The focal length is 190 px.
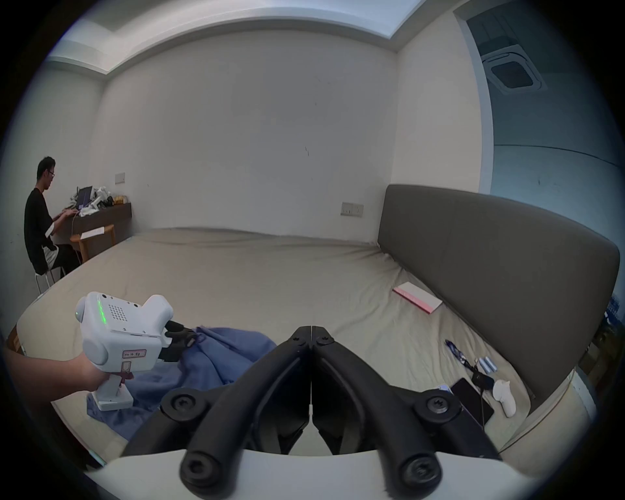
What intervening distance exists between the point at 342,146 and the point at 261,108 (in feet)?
2.21

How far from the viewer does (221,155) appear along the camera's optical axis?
1140mm

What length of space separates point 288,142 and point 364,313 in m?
1.20

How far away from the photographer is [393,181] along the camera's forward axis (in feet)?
4.21

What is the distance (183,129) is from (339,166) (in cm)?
128.9

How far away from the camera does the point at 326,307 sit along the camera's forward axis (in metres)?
0.63

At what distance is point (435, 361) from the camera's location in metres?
0.40

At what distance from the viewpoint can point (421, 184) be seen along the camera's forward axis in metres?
0.97

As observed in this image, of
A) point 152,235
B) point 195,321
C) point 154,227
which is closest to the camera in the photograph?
point 195,321

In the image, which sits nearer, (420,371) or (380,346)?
(420,371)

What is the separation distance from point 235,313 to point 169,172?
136.1 cm

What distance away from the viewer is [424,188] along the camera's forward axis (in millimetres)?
878

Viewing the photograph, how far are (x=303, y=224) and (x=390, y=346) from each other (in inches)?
42.69

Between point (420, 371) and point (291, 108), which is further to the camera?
point (291, 108)

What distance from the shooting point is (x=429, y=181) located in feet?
2.92

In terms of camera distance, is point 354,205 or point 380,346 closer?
point 380,346

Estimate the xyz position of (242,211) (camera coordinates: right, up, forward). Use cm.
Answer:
(-53.0, 29.4, 130.5)

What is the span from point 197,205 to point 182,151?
1.557ft

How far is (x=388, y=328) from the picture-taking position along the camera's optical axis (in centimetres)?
54.7

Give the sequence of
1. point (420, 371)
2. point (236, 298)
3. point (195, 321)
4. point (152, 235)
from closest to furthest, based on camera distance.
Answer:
1. point (420, 371)
2. point (195, 321)
3. point (236, 298)
4. point (152, 235)

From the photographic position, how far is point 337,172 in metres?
1.28

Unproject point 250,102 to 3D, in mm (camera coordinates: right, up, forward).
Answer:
(-460, 1091, 1025)

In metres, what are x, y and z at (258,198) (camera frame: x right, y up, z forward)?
(-0.399, 0.382, 1.289)
